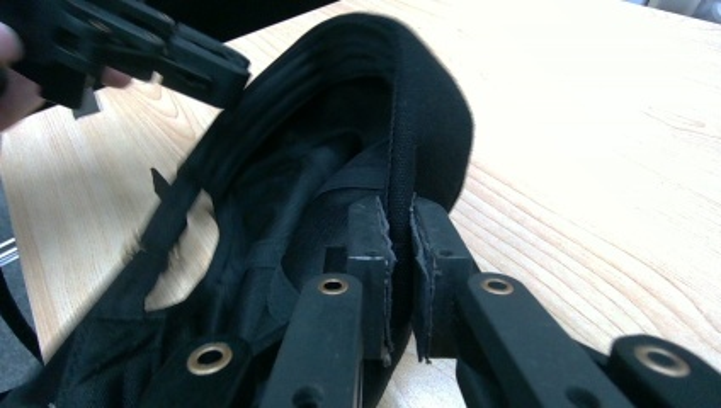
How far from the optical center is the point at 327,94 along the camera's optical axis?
8.15 inches

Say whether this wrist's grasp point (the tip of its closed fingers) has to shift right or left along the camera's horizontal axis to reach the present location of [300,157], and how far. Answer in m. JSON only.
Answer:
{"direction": "left", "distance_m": 0.044}

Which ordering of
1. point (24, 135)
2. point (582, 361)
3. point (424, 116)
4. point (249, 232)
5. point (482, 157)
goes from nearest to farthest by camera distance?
point (582, 361) < point (424, 116) < point (249, 232) < point (482, 157) < point (24, 135)

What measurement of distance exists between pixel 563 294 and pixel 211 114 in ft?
0.926

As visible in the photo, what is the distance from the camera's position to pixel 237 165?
0.759 feet

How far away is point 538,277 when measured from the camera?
19.1 cm

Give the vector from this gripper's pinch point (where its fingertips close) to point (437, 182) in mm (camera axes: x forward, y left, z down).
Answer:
(24, -20, -14)

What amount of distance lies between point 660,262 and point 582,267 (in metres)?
0.041

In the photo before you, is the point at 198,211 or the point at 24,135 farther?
the point at 24,135

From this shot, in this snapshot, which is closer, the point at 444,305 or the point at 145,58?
the point at 444,305

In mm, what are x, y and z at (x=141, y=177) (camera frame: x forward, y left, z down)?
(260, 154, -18)

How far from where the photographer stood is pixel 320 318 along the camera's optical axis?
0.061 meters

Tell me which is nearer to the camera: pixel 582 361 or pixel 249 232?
pixel 582 361

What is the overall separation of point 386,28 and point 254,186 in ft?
0.401

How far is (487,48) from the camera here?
0.356 metres

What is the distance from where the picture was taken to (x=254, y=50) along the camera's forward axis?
38.3cm

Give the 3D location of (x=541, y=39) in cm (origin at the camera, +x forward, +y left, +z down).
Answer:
(36.1, -17.9, -16.1)

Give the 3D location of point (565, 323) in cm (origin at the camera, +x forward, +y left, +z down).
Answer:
(17.4, -9.7, 5.7)

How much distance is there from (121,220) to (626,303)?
29.0 cm

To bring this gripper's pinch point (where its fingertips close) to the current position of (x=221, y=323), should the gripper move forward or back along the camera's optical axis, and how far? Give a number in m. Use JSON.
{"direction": "forward", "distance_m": 0.070}

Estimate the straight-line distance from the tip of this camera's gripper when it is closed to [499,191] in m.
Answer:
0.145

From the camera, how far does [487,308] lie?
0.062m

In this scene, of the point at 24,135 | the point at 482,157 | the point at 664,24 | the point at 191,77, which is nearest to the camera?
the point at 191,77

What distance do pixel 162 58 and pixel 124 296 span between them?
12.2 centimetres

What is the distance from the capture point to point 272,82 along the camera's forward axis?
0.696 feet

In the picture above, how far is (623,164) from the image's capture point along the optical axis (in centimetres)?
24.2

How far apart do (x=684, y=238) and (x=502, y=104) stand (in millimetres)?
149
